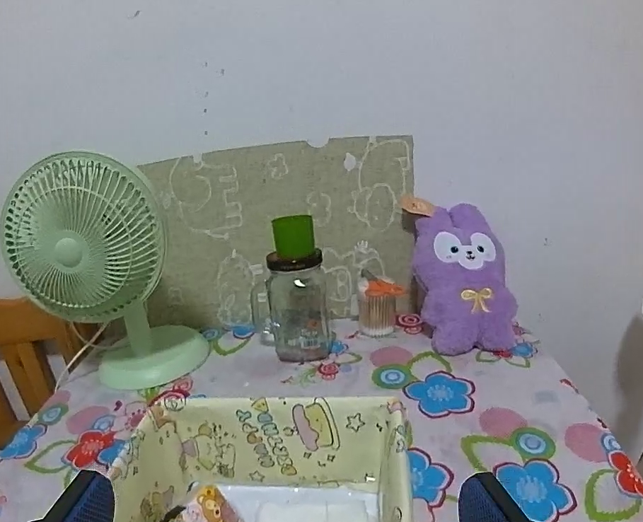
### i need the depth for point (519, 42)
58 centimetres

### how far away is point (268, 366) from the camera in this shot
57 centimetres

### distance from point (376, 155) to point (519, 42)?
31 centimetres

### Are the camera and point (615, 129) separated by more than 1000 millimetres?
no

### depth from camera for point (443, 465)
36 centimetres

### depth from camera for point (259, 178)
65 centimetres

